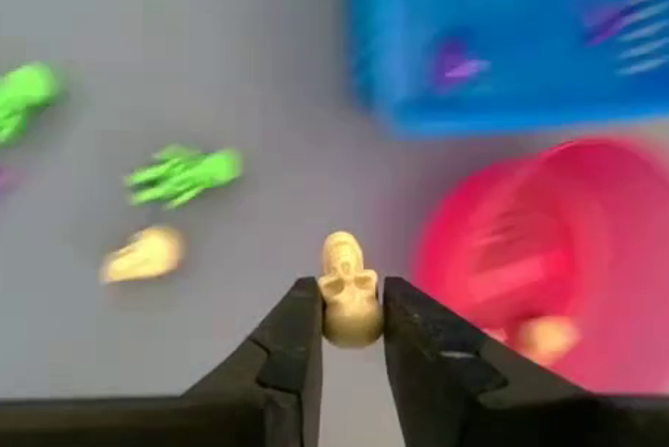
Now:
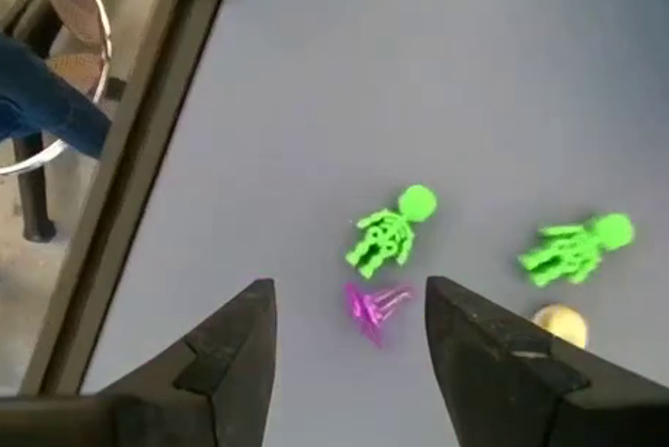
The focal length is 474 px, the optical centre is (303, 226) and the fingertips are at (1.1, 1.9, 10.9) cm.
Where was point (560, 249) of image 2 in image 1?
[162, 170]
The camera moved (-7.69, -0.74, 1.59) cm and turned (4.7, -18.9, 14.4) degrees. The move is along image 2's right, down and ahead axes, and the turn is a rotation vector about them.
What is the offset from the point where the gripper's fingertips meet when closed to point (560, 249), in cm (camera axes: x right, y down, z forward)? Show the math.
Match in image 1: (162, 170)
Lens distortion: small
Without the rotation = (162, 170) rotated by (-4.7, 18.9, -14.4) degrees = (317, 227)
Disparity in x = 317 - 560 = -243 px
Pixels from centre = 317 - 303 = 14 px
Depth = (focal length * move right - pixels from centre * move ahead) / disparity = (474 * (-7.69) - 14 * 1.59) / (-243) = (-3645.06 - 22.26) / (-243) = -3667.32 / (-243) = 15.1 cm
Right of the camera = (x - centre x) * depth / focal length = (560 - 303) * 15.1 / 474 = 8.2 cm
Down from the camera = (y - centre y) * depth / focal length = (249 - 226) * 15.1 / 474 = 0.7 cm
Offset = (right, down, depth) - fingertips = (8.2, 0.7, 15.1) - (1.1, 1.9, 10.9) = (7.1, -1.2, 4.2) cm
Would the fingertips close on that exact spot? no
